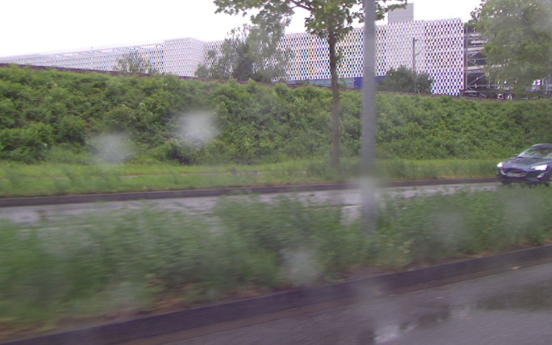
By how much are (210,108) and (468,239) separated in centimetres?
2621

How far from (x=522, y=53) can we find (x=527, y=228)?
21.1m

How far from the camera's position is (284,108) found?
3419cm

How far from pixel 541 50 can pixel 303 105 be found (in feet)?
54.9

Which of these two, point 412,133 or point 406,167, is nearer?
point 406,167

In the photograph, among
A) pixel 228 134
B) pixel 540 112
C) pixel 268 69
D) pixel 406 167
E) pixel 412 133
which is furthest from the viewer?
pixel 268 69

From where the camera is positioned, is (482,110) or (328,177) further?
(482,110)

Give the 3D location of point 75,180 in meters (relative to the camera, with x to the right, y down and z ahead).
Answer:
(-4.91, 0.17, 11.78)

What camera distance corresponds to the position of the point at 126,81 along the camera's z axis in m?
31.0

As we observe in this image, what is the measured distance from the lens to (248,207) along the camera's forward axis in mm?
6001

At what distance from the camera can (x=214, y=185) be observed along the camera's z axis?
1298 cm

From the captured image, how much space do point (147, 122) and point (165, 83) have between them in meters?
4.61

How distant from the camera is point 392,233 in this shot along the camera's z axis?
21.1 feet

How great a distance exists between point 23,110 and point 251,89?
1585cm

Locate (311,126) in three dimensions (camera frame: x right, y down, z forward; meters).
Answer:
(2.43, -3.09, 33.99)

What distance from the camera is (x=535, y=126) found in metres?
46.7

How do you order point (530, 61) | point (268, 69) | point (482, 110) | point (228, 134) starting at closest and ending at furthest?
point (530, 61) < point (228, 134) < point (482, 110) < point (268, 69)

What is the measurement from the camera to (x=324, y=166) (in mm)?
15950

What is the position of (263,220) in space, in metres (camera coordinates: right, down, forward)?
(-0.13, 0.45, 4.89)

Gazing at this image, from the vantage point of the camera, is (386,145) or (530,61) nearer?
(530,61)

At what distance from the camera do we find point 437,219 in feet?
18.0

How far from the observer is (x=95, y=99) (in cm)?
2803

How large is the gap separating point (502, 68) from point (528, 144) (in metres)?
19.5
